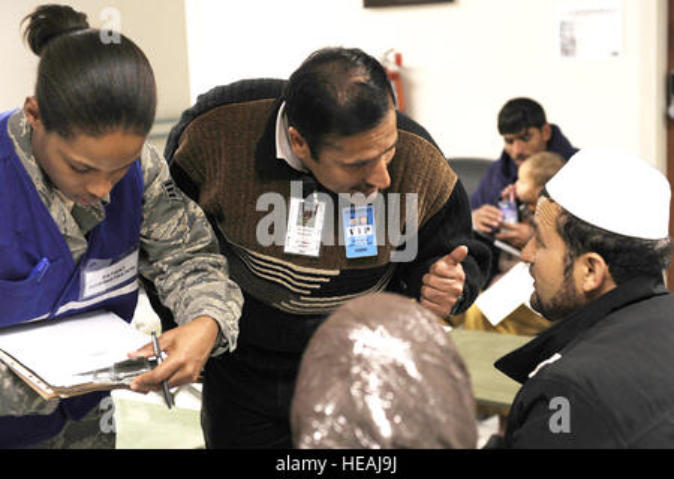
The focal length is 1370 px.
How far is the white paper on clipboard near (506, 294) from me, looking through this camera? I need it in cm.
389.0 centimeters
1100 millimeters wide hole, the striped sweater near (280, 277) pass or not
yes
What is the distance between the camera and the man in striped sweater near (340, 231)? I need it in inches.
113.2 inches
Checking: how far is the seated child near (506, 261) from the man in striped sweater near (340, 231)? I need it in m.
1.984 meters
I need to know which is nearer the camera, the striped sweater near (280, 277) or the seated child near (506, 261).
the striped sweater
